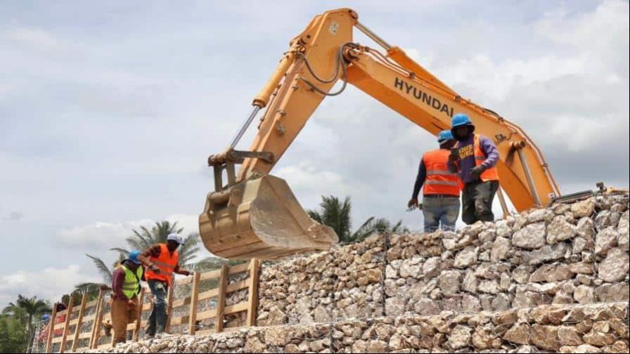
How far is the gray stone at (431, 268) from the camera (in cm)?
878.9
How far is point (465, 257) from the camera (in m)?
8.391
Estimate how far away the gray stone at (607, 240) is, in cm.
703.9
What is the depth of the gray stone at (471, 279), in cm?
826.6
